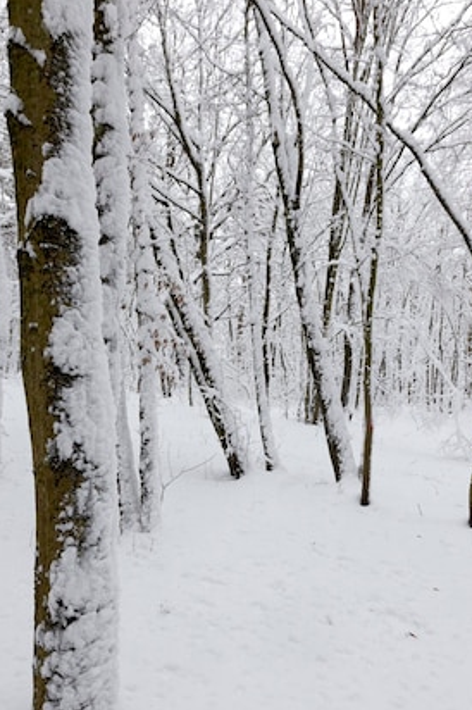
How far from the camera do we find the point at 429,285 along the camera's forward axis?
681cm

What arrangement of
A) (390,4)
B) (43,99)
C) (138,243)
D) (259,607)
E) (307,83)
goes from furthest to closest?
(307,83) > (390,4) > (138,243) > (259,607) > (43,99)

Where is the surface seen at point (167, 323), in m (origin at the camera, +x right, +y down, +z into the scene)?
(-0.66, -0.30, 5.26)

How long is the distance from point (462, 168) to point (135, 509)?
847 centimetres

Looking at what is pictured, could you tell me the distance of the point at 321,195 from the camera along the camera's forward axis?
13054 millimetres

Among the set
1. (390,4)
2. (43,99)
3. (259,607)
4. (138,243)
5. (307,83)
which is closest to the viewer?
(43,99)

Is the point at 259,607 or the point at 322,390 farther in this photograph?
the point at 322,390

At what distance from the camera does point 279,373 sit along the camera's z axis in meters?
24.1

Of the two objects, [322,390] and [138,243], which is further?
[322,390]

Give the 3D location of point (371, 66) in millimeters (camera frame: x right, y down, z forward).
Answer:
(1585, -3342, 6557)

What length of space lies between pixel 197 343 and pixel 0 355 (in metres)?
2.39

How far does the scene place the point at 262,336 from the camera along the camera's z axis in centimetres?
845

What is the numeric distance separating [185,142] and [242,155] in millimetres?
1122

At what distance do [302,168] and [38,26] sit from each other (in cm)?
568

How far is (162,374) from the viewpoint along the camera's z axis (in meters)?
5.52

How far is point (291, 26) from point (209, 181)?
5.45 metres

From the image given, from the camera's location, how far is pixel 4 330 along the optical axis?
600 cm

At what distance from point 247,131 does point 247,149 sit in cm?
24

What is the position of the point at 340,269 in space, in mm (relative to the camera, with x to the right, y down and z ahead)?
(2160, -1729, 11186)

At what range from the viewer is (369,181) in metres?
6.87

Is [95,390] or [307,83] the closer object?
[95,390]

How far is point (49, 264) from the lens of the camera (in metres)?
1.97

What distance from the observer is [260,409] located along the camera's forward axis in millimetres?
7772
